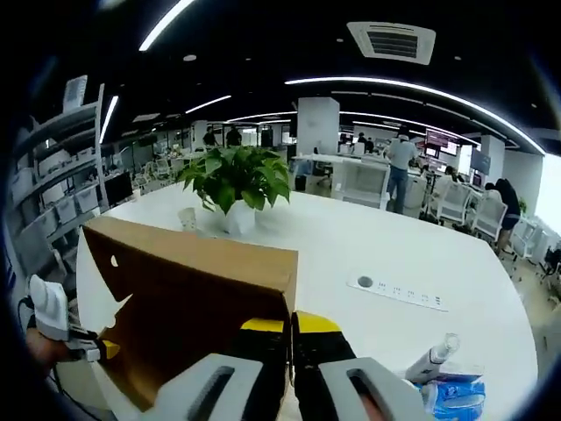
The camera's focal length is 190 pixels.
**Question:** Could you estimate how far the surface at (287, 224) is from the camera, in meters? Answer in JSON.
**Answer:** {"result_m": 0.716}

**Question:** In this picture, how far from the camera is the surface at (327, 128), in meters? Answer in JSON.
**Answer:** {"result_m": 4.610}

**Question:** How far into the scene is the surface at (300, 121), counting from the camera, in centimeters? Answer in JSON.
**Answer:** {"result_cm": 467.2}

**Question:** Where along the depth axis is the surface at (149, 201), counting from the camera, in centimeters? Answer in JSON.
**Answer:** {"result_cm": 99.5}

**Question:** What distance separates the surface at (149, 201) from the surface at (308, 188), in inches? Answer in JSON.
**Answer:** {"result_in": 132.9}

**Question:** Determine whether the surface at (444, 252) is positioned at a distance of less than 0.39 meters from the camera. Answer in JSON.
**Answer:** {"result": false}

